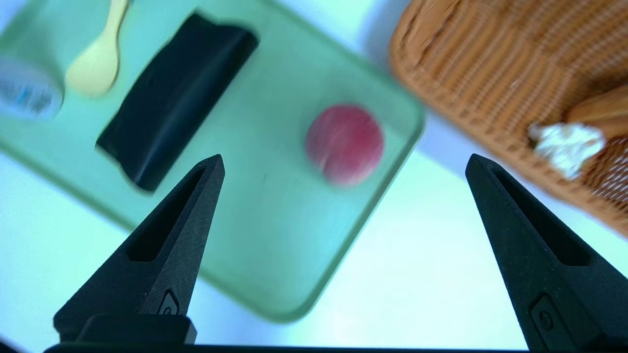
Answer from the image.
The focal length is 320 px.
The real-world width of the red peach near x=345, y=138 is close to 62 mm.
